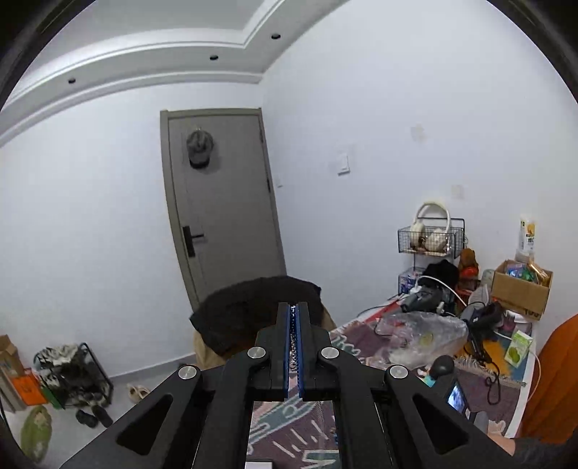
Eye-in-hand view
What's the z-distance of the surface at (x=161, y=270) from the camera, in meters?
Around 1.453 meters.
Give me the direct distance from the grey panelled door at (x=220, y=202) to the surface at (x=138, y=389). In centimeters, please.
About 164.7 centimeters, straight-line.
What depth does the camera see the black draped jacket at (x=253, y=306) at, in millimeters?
Close to 765 millimeters.
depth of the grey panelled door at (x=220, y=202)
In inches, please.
That's 64.5 inches.
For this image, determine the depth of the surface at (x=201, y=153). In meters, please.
Maybe 1.405 meters.
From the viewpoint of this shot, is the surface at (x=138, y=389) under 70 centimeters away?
No.
